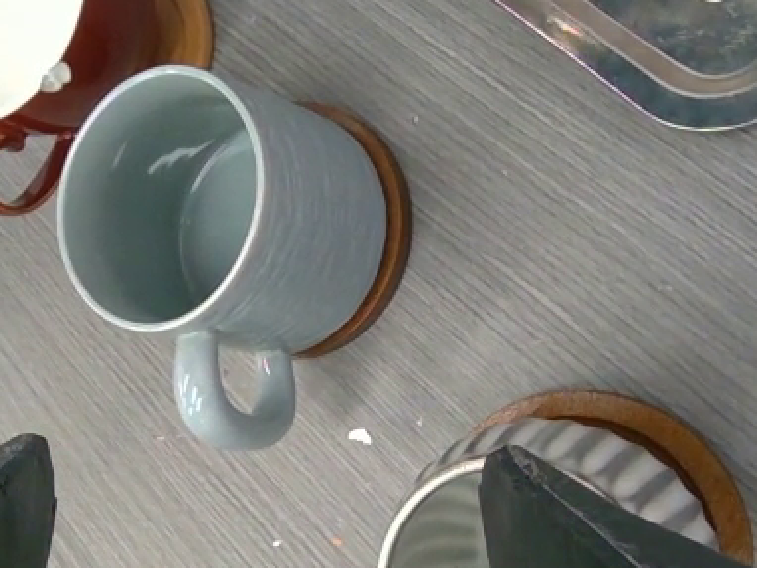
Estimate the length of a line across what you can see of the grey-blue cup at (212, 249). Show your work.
True span ≈ 11.8 cm
Edge pixels: (68, 166), (341, 323)
Span in the image = sqrt((341 - 68)^2 + (323 - 166)^2) = 315 px
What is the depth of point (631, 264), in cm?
30.3
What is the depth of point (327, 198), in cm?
29.8
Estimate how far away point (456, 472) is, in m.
0.248
